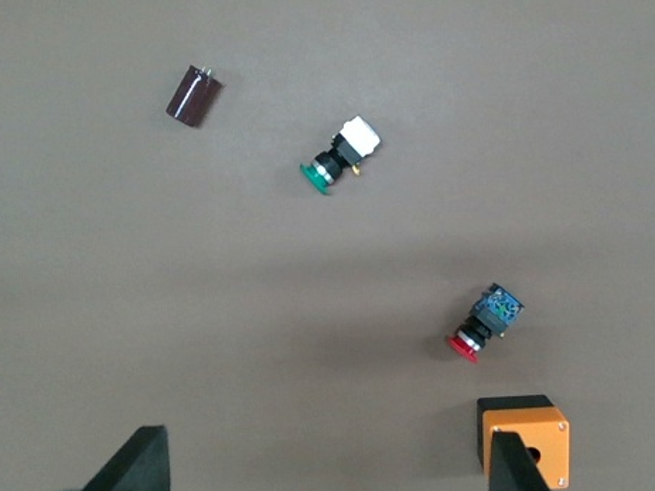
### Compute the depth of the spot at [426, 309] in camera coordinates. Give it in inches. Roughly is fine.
22

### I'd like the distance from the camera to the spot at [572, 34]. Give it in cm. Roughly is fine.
51

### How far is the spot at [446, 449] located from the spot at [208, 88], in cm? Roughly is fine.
45

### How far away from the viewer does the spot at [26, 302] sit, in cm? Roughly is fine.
59

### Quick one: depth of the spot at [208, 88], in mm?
529

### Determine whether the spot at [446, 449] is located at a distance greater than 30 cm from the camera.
Yes.

